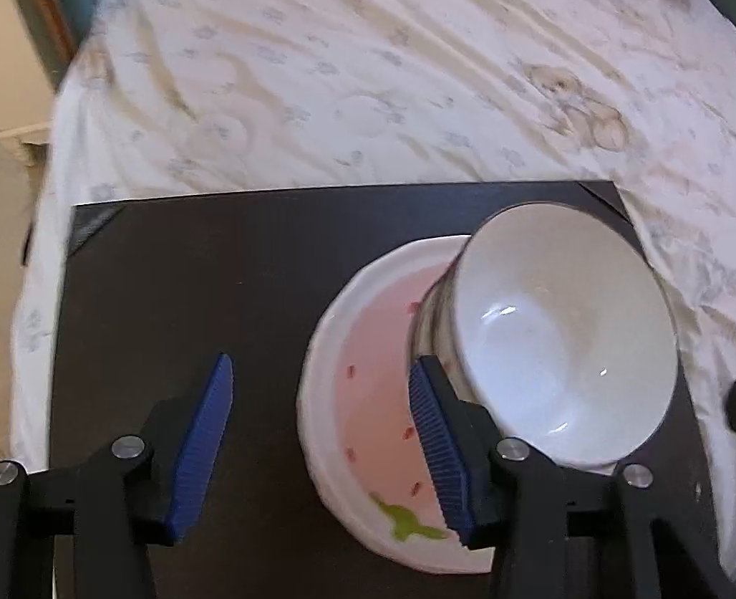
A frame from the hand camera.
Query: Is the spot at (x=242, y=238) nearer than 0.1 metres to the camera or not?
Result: No.
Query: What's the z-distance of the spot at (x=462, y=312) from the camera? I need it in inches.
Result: 6.1
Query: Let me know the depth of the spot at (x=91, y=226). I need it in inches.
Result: 11.1
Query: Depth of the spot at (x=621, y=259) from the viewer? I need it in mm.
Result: 181
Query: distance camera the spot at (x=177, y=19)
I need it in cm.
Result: 37.1
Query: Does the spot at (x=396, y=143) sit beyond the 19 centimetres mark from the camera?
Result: Yes.
